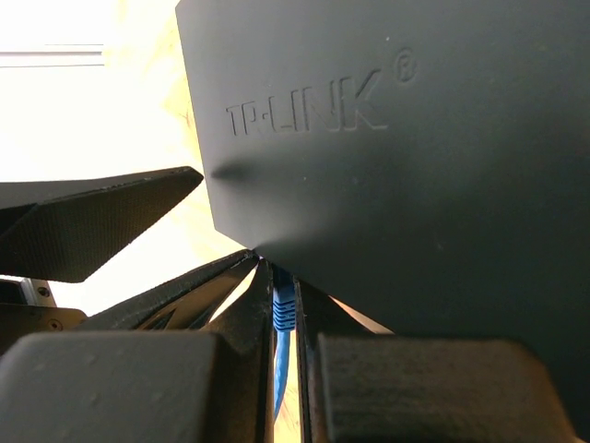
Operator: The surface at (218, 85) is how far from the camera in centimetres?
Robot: 13.1
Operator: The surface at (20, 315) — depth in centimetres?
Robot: 12.9
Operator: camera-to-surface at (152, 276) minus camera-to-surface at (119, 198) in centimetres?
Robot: 56.8
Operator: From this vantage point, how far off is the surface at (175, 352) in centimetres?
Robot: 3.3
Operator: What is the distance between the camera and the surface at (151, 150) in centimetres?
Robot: 41.1
